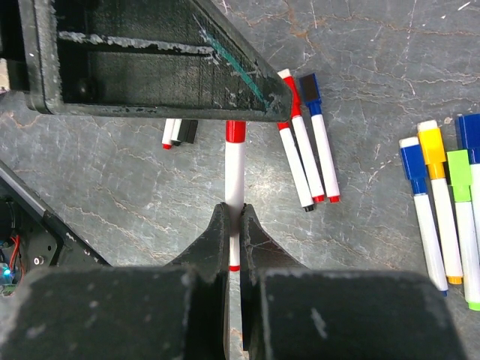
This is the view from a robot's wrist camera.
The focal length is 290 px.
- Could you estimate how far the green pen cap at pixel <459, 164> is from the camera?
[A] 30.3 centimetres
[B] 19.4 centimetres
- B
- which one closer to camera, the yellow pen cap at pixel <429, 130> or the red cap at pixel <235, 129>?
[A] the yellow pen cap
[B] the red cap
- B
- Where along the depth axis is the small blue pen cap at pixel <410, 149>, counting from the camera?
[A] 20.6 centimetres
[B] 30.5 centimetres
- A
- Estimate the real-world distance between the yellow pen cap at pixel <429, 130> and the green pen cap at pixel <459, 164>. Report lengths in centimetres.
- 2.9 centimetres.
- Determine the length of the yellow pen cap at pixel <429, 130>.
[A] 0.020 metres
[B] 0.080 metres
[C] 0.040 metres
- C
